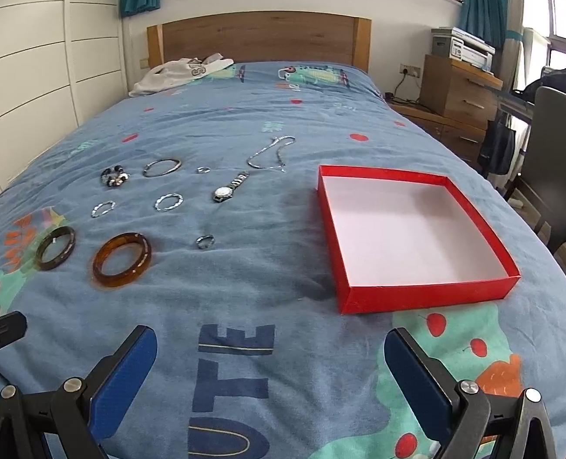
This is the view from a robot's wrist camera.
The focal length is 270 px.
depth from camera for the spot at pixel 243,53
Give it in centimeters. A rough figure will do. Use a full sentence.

From where the picture was taken, the spot at pixel 243,53 is about 156 centimeters away.

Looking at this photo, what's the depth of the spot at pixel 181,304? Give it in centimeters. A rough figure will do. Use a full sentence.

The estimated depth of the spot at pixel 181,304 from the camera is 22 centimeters.

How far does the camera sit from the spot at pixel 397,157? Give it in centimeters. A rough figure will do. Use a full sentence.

The distance between the lens and the spot at pixel 397,157 is 49 centimeters.

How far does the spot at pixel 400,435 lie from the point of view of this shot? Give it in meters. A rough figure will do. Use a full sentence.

From where the picture was taken, the spot at pixel 400,435 is about 0.14 meters away.

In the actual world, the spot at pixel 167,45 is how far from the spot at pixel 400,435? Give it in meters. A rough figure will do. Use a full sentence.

The distance of the spot at pixel 167,45 from the spot at pixel 400,435 is about 2.22 meters.

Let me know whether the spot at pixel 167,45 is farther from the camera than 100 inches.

no

